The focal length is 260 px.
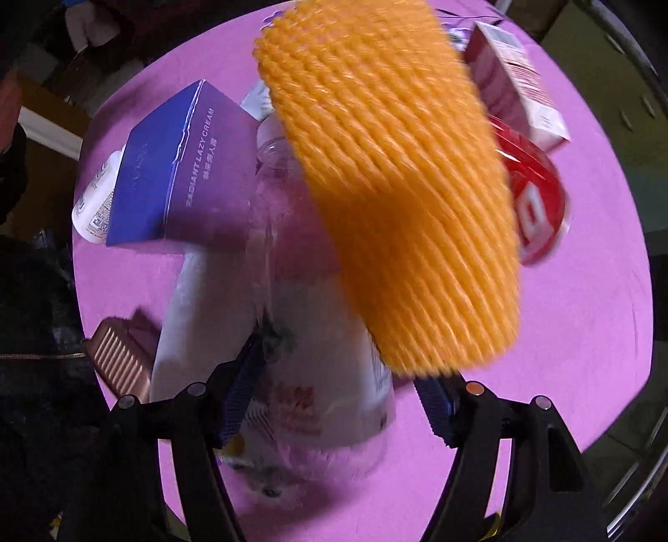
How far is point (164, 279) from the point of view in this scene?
0.198 m

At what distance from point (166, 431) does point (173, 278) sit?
0.171 metres

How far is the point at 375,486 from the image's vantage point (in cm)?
18.7

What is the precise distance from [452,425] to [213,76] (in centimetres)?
35.1

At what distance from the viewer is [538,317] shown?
17.2 cm

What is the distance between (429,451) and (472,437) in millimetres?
179

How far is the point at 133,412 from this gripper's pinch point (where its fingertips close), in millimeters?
100

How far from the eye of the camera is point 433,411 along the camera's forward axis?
81 millimetres

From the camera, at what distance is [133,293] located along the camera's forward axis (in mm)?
202

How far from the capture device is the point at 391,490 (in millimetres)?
187

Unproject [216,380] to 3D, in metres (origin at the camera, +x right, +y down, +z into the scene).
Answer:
(-0.043, 0.039, 0.083)

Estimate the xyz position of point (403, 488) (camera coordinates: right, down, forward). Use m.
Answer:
(0.070, 0.216, 0.186)

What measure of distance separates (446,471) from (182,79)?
52.8 centimetres

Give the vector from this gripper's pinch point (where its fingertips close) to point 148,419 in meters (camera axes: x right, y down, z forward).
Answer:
(-0.063, 0.012, -0.069)

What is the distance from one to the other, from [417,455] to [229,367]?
0.636 ft

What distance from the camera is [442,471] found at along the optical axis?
0.602ft

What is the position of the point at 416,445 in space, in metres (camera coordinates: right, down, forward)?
(0.072, 0.149, 0.182)

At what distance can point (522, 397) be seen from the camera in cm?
17.3

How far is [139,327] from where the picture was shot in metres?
0.197
